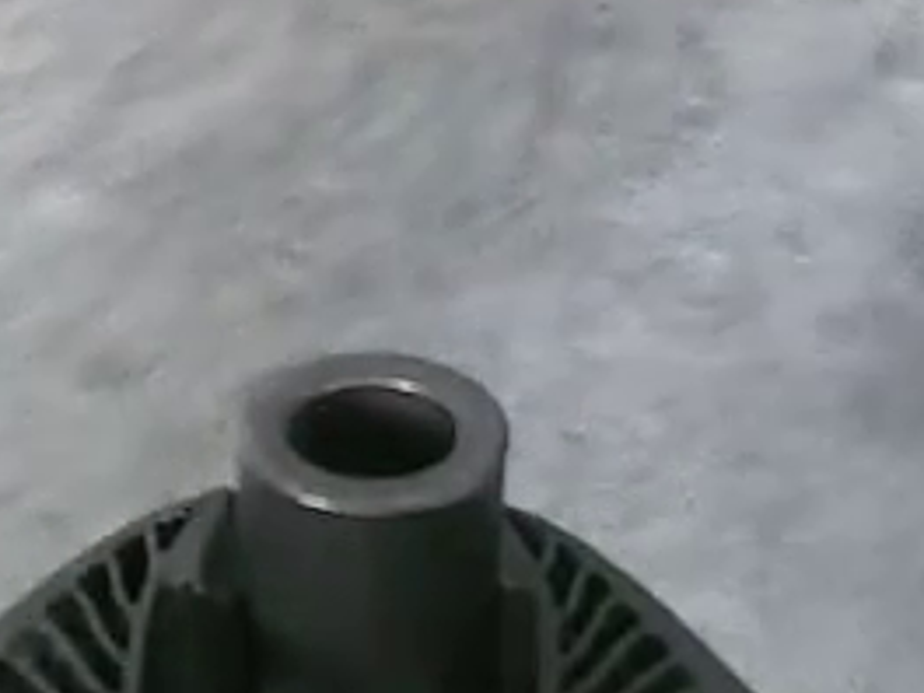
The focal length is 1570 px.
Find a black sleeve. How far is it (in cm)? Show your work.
Location: (365, 600)
Edge pixels: (250, 614), (502, 614)
Apparent size = 502 - 250 = 252 px
Real size ≈ 1.8 cm
Distance = focal length · real size / apparent size = 1570 · 1.8 / 252 = 11.2 cm
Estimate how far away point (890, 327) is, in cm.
23.2
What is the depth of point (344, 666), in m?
0.11
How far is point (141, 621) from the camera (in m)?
0.11
